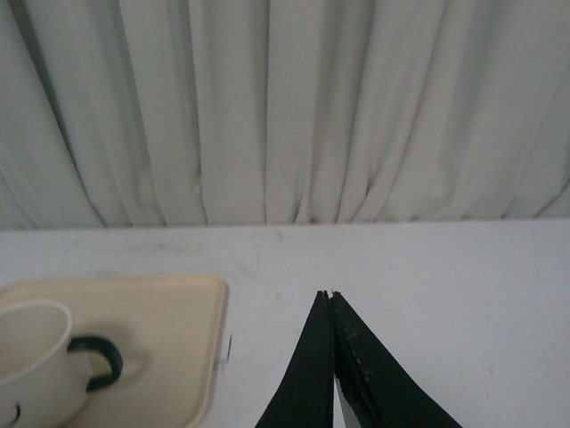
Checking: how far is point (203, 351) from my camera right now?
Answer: Around 39.3 centimetres.
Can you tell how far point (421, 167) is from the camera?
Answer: It's about 55.2 centimetres away.
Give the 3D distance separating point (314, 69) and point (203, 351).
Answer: approx 36.6 centimetres
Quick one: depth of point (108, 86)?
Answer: The depth is 46.1 centimetres.
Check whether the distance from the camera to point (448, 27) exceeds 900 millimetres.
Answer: No
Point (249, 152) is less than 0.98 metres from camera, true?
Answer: Yes
